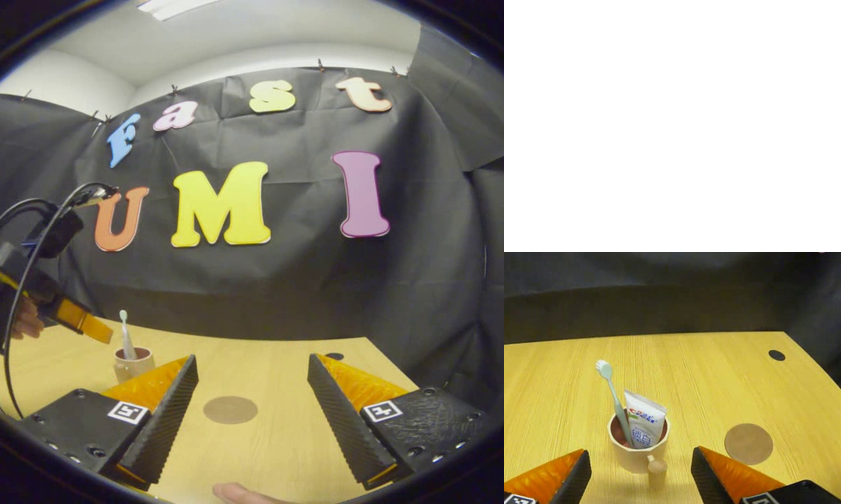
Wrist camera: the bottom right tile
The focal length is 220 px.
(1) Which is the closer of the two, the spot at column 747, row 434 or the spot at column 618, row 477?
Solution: the spot at column 618, row 477
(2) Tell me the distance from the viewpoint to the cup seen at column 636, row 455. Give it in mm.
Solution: 226 millimetres
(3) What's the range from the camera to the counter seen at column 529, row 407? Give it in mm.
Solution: 340 millimetres
